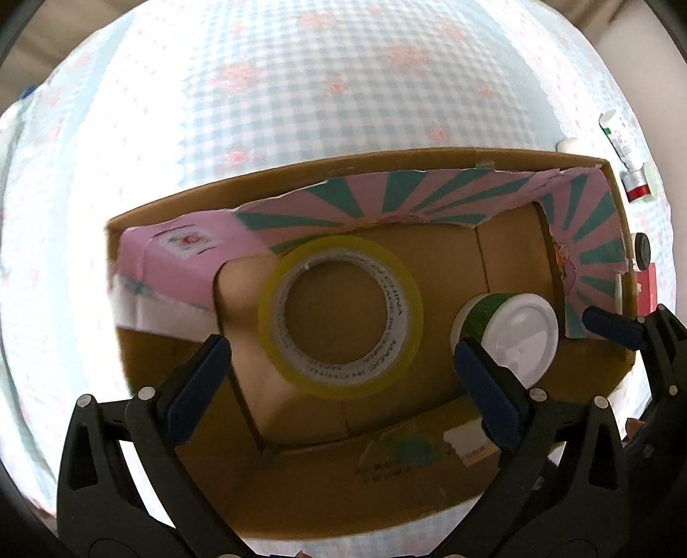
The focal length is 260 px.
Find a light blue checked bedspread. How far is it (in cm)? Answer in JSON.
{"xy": [187, 93], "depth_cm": 19.9}
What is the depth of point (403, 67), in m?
0.215
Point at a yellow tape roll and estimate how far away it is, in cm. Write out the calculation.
Pixel: (363, 376)
Endpoints: (258, 317), (422, 317)
Size in pixels = 422 - 258 = 164 px
Physical size ≈ 9.9 cm
Depth = focal length · physical size / size in pixels = 260 · 9.9 / 164 = 15.7 cm
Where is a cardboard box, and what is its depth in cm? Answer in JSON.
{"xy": [287, 464], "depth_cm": 14.8}
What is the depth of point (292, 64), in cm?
20.7
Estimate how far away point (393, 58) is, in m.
0.214
